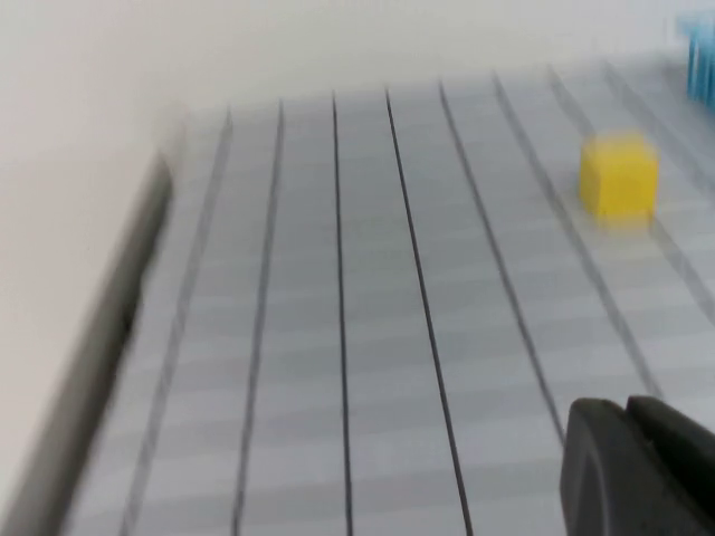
The distance between the camera and the spot at (494, 314) comes out to 397 mm.
From the yellow block at (617, 174) to the spot at (323, 187) it is 221 mm.
The distance between the camera and the spot at (279, 427) comes out to 345 mm.
The depth of the yellow block at (617, 174) is 442 mm.
